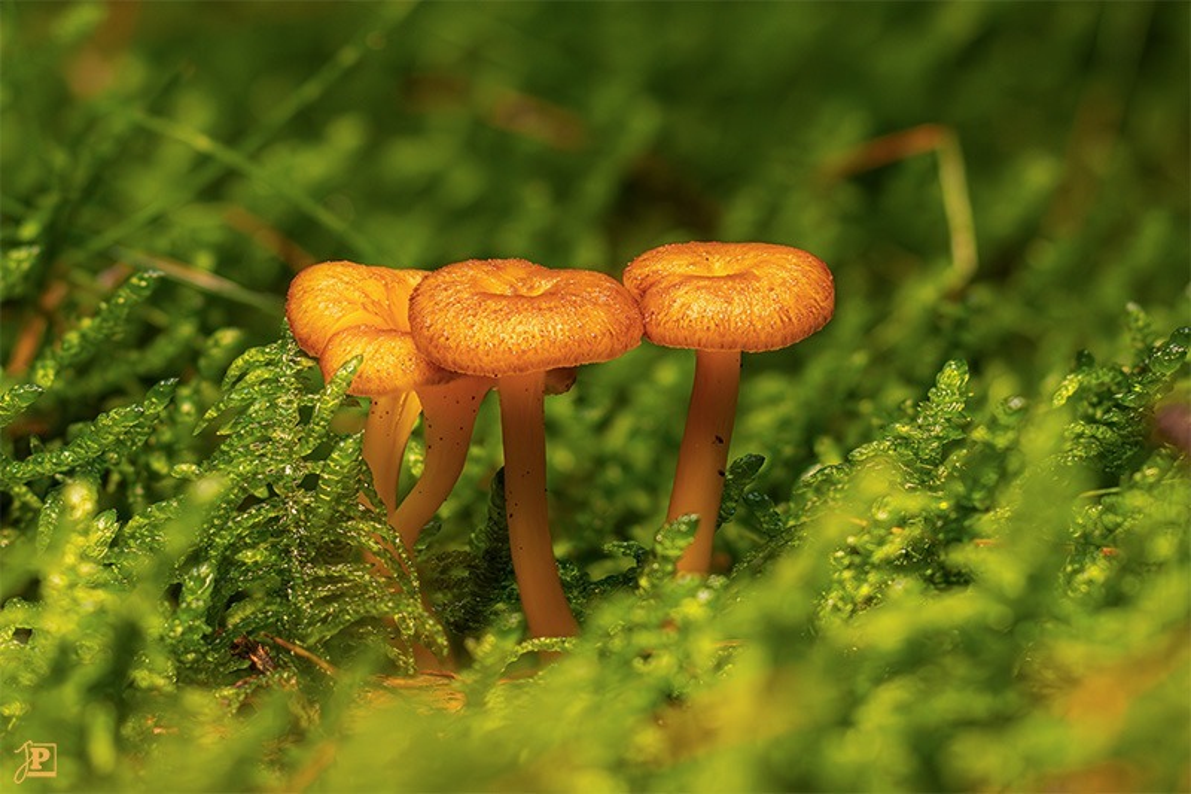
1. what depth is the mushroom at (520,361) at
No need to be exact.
The distance from the camera to the mushroom at (520,361) is 133 millimetres.
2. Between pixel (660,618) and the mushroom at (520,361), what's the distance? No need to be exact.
As the crow flies, pixel (660,618) to the mushroom at (520,361) is 23 millimetres.
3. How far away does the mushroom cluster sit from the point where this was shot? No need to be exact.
The distance from the camera to the mushroom cluster is 133 millimetres.
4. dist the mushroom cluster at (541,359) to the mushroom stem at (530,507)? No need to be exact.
The distance from the mushroom cluster at (541,359) to the mushroom stem at (530,507) is 19 millimetres.
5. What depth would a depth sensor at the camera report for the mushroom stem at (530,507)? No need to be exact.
The estimated depth of the mushroom stem at (530,507) from the camera is 148 millimetres.
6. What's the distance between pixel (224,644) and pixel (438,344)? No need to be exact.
Straight-line distance, pixel (224,644) to pixel (438,344): 31 millimetres.
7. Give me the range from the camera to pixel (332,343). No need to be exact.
From the lens, pixel (332,343) is about 141 millimetres away.
